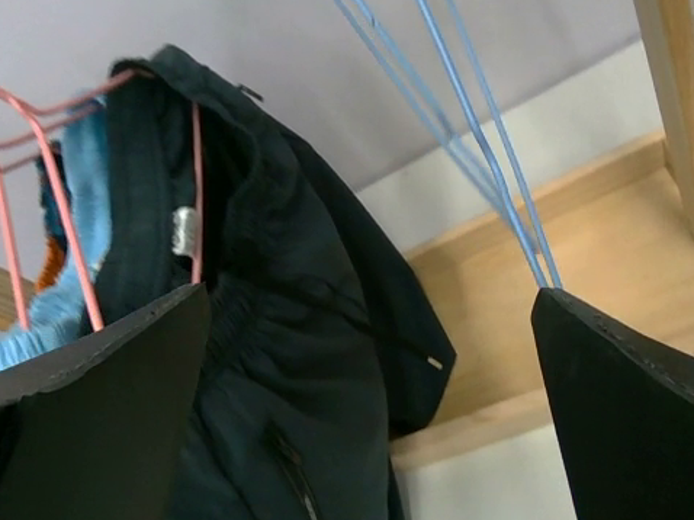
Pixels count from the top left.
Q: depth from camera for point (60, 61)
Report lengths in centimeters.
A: 62.9 centimeters
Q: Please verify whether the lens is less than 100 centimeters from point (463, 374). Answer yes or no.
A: Yes
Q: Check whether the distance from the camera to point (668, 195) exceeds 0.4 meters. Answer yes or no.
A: Yes
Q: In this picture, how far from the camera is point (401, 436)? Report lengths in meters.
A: 0.603 meters
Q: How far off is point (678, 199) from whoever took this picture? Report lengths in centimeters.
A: 60.9 centimeters
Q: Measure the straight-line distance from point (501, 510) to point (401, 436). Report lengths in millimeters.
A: 125 millimeters
